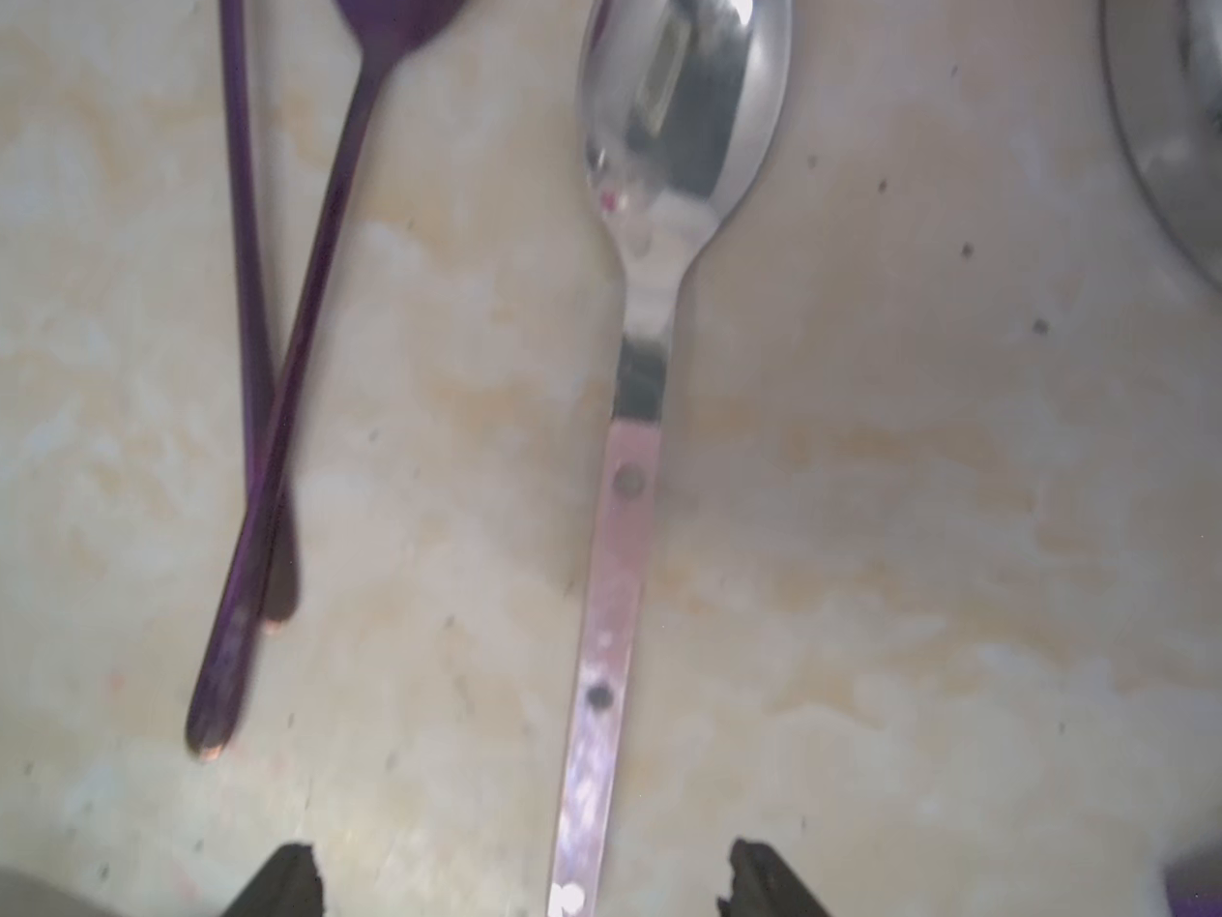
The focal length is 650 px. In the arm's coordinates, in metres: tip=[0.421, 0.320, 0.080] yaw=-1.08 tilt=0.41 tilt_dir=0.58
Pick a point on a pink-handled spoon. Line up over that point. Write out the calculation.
Pink-handled spoon: at (619, 490)
Spot straight below the gripper: (567, 681)
Error right in the picture ≈ 0.011 m
Error up in the picture ≈ 0.042 m
Picture right, in the arm's axes = (cos(yaw), sin(yaw)) = (cos(-1.08), sin(-1.08)) = (0.471, -0.882)
Picture up, in the arm's axes = (-sin(yaw), cos(yaw)) = (0.882, 0.471)
Move = error right × picture right + error up × picture up = 0.011 × (0.471, -0.882) + 0.042 × (0.882, 0.471) = (0.042, 0.010) m
New position = tip + move = (0.421, 0.320) + (0.042, 0.010) = (0.463, 0.330) m
Distance to move = √(0.042² + 0.010²) = 0.043 m
Lined up before moving (within 0.02 m)? 0.043 ≥ 0.02, so no
